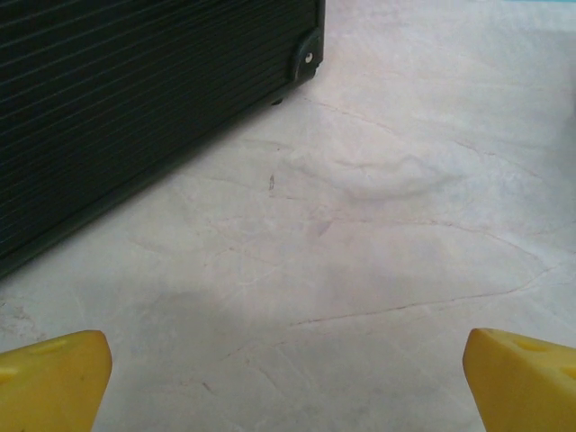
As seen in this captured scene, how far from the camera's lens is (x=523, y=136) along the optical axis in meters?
0.212

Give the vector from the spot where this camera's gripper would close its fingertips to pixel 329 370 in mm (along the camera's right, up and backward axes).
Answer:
(17, -24, -43)

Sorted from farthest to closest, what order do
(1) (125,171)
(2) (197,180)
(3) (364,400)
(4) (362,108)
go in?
(4) (362,108), (2) (197,180), (1) (125,171), (3) (364,400)

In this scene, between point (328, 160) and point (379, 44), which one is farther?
point (379, 44)

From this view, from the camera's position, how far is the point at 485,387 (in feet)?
0.278

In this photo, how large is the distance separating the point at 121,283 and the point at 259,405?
0.274 feet

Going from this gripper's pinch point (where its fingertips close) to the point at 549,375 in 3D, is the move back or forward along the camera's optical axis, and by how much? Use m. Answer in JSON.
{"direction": "back", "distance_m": 0.027}

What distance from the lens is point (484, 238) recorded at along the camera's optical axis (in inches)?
6.65

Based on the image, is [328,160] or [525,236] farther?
[328,160]

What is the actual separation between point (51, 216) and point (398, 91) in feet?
0.735

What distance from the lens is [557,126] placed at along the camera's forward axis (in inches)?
8.48

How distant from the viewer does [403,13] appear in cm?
32.1

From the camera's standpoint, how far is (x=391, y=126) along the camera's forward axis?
22.3 centimetres

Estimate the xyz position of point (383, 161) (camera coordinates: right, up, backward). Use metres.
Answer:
(0.058, 0.032, -0.204)

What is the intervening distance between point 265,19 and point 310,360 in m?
0.172

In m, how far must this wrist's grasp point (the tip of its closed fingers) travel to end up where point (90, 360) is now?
0.048

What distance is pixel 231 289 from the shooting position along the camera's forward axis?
15.9cm

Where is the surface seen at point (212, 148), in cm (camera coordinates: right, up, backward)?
(-4.3, 4.3, -21.8)

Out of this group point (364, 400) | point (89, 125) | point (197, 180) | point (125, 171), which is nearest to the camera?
point (364, 400)

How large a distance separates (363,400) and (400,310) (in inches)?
1.57

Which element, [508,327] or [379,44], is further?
[379,44]

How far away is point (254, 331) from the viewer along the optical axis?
14.7 centimetres

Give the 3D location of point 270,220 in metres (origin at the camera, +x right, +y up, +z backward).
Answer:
(-0.006, -0.002, -0.182)

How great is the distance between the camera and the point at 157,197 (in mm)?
195

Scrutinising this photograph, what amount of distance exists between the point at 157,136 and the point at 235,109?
5.2cm

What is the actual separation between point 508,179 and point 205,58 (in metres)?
0.173

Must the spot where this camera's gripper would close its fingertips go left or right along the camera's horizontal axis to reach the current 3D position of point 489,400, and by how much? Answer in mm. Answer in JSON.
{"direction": "right", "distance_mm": 48}
